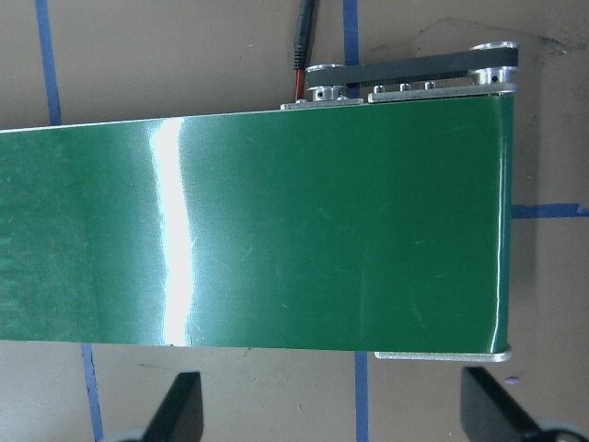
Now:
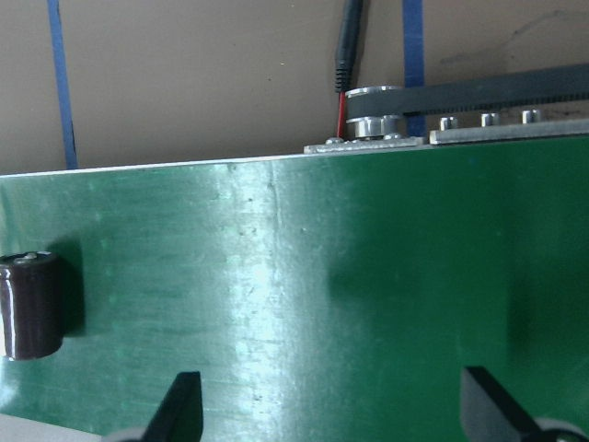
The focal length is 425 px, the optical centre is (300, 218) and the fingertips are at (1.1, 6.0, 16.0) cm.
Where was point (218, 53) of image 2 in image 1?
[196, 34]
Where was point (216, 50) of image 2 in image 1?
[195, 31]
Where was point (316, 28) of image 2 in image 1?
[278, 19]
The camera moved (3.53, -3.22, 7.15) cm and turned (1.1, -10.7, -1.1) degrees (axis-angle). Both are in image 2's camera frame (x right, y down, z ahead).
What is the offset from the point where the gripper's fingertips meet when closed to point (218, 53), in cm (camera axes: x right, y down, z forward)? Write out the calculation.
Match in image 1: (196, 34)
Lens distortion: small
Corrected for the turn = (196, 34) rotated by (-1.1, 10.7, 1.1) degrees = (281, 47)
Shift in x = 281 - 218 = 63 px
Pixels from centre = 281 - 300 = -19 px
Depth = (focal length · move right - pixels from centre · move ahead) / shift = (425 · 3.53 - (-19) · 7.15) / 63 = (1500.25 - (-135.85)) / 63 = 1636.1 / 63 = 26.0 cm
Right of the camera = (x - centre x) · depth / focal length = (218 - 300) · 26.0 / 425 = -5.0 cm
Down from the camera = (y - centre y) · depth / focal length = (53 - 218) · 26.0 / 425 = -10.1 cm
From the fingertips = (right, down, depth) - fingertips = (-5.0, -10.1, 26.0) - (1.1, 6.0, 16.0) = (-6.1, -16.1, 10.0) cm
Between the fingers? no
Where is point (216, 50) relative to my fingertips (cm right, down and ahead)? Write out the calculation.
Match in image 1: (195, 31)
Lens distortion: small
Corrected for the turn = (195, 31) rotated by (-1.1, 10.7, 1.1) degrees = (280, 44)
Shift in x = 280 - 216 = 64 px
Pixels from centre = 280 - 300 = -20 px
Depth = (focal length · move right - pixels from centre · move ahead) / shift = (425 · 3.53 - (-20) · 7.15) / 64 = (1500.25 - (-143)) / 64 = 1643.25 / 64 = 25.7 cm
Right of the camera = (x - centre x) · depth / focal length = (216 - 300) · 25.7 / 425 = -5.1 cm
Down from the camera = (y - centre y) · depth / focal length = (50 - 218) · 25.7 / 425 = -10.2 cm
From the fingertips = (right, down, depth) - fingertips = (-5.1, -10.2, 25.7) - (1.1, 6.0, 16.0) = (-6.2, -16.2, 9.7) cm
Between the fingers? no
